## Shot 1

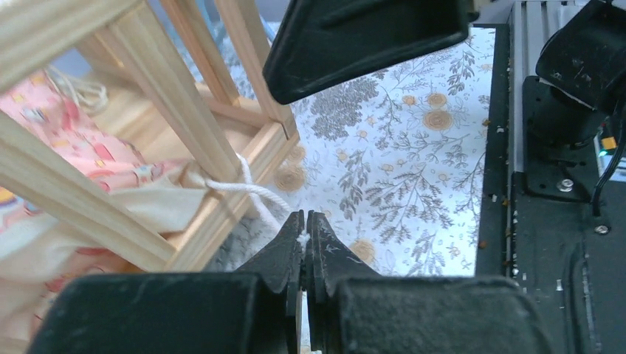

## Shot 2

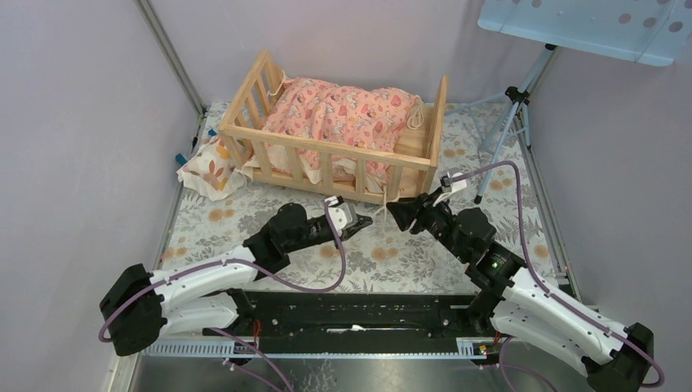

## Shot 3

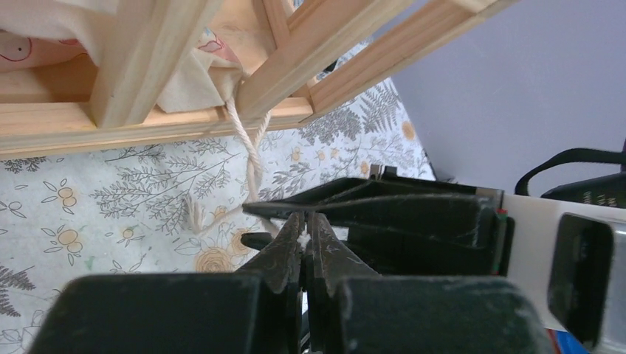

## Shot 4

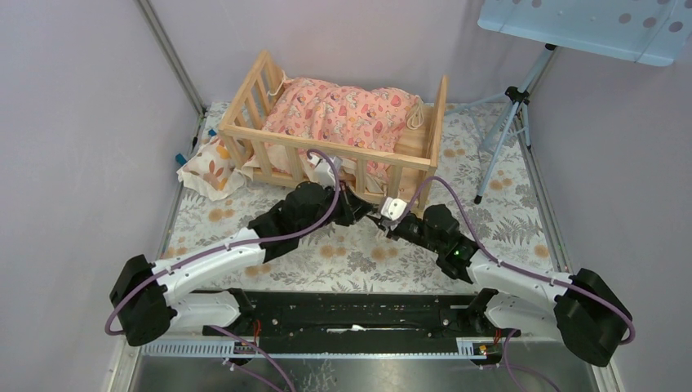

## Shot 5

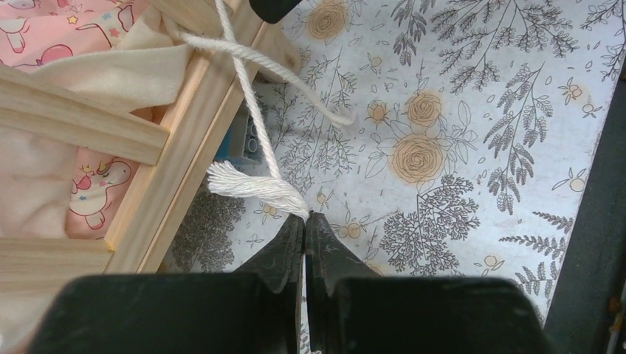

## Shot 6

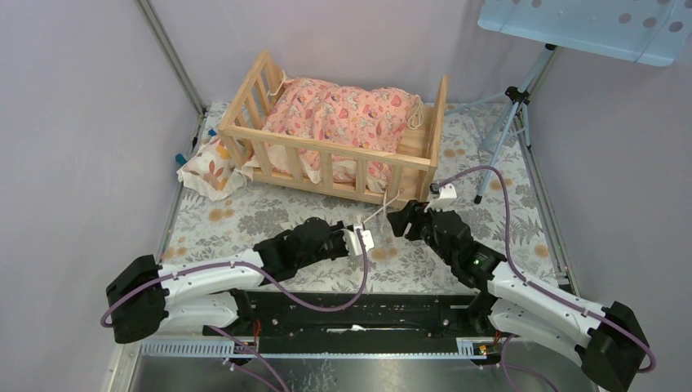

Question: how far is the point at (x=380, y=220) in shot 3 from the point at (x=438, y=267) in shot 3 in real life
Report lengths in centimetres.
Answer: approx 3.9 cm

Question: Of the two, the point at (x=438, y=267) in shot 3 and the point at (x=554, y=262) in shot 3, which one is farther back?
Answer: The point at (x=438, y=267) in shot 3, by depth.

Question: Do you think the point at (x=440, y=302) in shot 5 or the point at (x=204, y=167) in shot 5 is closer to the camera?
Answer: Should be the point at (x=440, y=302) in shot 5.

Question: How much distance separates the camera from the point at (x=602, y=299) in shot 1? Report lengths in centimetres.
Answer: Estimated at 28.2 cm.

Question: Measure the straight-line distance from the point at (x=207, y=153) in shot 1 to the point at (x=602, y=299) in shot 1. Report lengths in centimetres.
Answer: It comes to 36.6 cm.

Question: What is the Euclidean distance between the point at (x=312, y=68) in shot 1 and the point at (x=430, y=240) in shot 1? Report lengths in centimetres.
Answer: That's roughly 27.4 cm.

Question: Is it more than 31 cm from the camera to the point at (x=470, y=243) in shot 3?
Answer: No

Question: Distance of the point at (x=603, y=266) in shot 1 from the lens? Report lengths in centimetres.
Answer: Maybe 29.7 cm.

